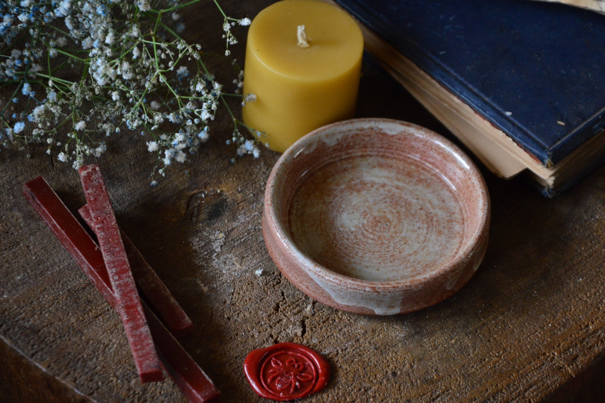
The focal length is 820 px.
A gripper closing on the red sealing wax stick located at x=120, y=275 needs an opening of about 0.8 cm.
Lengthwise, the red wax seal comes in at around 3.3 cm.
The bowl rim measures 8.9 cm across.
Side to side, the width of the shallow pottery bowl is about 9.6 cm.
